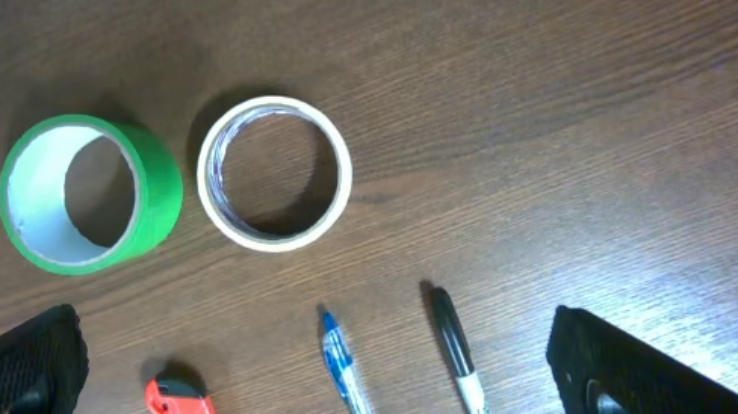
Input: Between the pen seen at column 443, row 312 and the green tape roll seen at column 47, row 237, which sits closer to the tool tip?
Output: pen
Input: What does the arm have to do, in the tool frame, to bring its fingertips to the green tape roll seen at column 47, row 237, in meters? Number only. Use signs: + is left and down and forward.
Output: [0.164, 0.097, 0.170]
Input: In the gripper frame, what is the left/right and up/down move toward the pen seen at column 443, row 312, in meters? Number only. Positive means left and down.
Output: [-0.072, 0.135]
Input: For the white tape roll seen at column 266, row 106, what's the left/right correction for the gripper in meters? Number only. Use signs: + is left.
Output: 0.033
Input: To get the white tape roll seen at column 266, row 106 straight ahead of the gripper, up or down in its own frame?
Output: down
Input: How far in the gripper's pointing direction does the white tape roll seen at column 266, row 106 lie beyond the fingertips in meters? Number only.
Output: 0.204
